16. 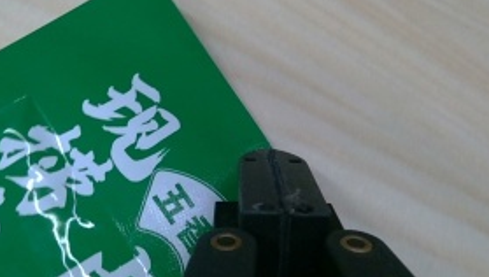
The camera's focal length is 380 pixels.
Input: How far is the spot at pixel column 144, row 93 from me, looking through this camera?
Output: Its depth is about 9.6 cm.
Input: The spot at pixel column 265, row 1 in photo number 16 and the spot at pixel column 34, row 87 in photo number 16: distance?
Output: Around 8.7 cm.
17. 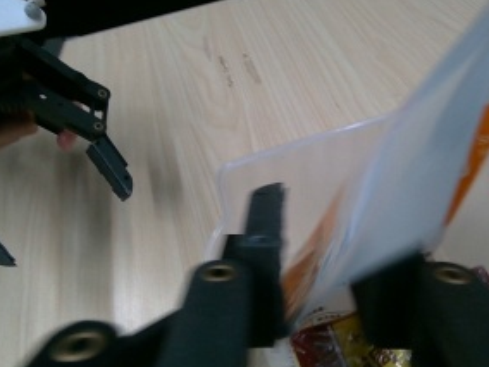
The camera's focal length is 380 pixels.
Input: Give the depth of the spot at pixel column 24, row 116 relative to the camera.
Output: The camera is 26.8 cm from the spot at pixel column 24, row 116.
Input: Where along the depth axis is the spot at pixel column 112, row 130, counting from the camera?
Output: Roughly 34.9 cm from the viewpoint.
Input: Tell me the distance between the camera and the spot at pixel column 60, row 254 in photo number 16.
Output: Depth: 8.2 cm.
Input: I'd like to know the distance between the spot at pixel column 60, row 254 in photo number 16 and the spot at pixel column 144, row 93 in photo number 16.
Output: About 4.3 cm apart.
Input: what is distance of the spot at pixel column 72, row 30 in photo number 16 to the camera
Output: 9.9 cm or so.
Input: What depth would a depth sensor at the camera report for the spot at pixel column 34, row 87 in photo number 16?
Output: Close to 9.1 cm.
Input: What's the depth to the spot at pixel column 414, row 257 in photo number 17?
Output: Its depth is about 7.6 cm.
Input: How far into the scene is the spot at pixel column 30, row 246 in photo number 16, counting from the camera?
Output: It's 8.2 cm away.
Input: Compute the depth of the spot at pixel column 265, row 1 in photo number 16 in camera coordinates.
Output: 14.3 cm, roughly.
